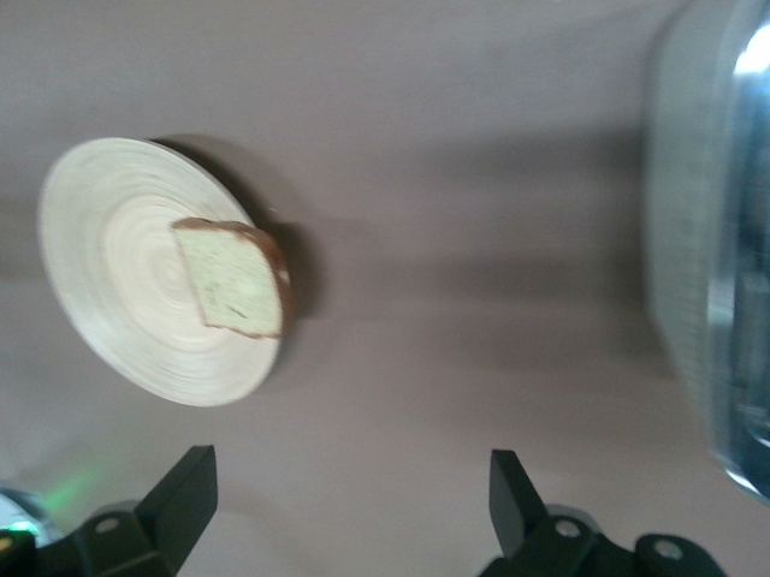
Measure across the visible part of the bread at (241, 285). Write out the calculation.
Actual size ≈ 11.6 cm
Edges: (220, 222), (260, 338)
Apparent size = √((260 − 220)² + (338 − 222)²) = 123 px
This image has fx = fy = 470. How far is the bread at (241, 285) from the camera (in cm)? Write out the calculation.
Depth = focal length × actual size / apparent size = 470 × 11.6 / 123 = 44.3 cm
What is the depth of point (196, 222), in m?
0.444
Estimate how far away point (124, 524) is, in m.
0.107
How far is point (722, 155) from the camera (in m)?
0.178
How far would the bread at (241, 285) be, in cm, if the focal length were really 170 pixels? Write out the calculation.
Depth = focal length × actual size / apparent size = 170 × 11.6 / 123 = 16.0 cm
